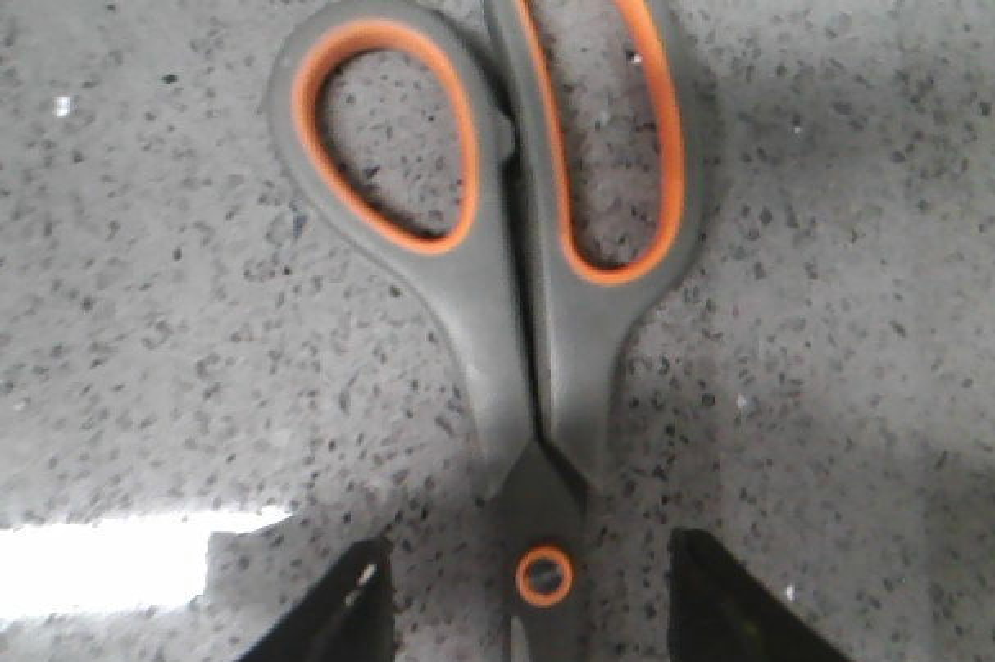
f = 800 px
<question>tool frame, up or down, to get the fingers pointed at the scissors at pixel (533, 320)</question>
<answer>up</answer>
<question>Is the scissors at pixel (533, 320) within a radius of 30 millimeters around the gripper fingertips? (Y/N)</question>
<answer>N</answer>
